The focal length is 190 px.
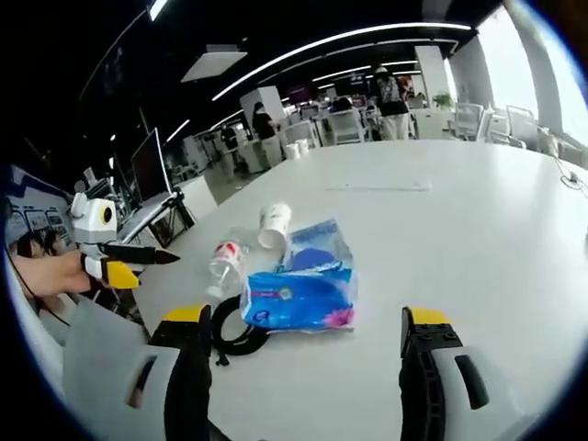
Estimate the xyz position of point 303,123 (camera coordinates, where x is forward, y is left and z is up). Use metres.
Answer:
(2.571, -0.006, 1.472)

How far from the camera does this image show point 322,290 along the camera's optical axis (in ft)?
0.75

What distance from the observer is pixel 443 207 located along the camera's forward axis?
12.99 inches

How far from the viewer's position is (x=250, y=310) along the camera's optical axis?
0.22 metres

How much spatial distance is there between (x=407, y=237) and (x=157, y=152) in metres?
0.73

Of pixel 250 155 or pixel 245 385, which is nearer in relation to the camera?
pixel 245 385

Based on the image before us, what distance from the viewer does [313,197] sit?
0.54m

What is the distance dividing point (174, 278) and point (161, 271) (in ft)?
0.34

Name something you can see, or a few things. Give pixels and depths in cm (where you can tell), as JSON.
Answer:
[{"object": "paper cup", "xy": [275, 225], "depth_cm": 36.4}, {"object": "blue plastic package", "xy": [308, 284], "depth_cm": 23.5}, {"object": "coiled black cable", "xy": [234, 326]}, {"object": "white tabletop", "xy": [478, 239]}, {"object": "clear plastic bottle", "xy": [224, 262]}]

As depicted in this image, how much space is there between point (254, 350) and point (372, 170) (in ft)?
1.93

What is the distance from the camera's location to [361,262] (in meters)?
0.29

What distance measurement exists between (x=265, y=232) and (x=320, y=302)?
18.9cm

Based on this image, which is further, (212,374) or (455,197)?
(455,197)

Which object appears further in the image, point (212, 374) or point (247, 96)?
point (247, 96)

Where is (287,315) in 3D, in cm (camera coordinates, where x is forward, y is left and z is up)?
(20.8, 1.9, -10.7)

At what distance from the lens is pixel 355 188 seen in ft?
1.68

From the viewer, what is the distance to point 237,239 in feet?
1.21

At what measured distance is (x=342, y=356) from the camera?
176 millimetres
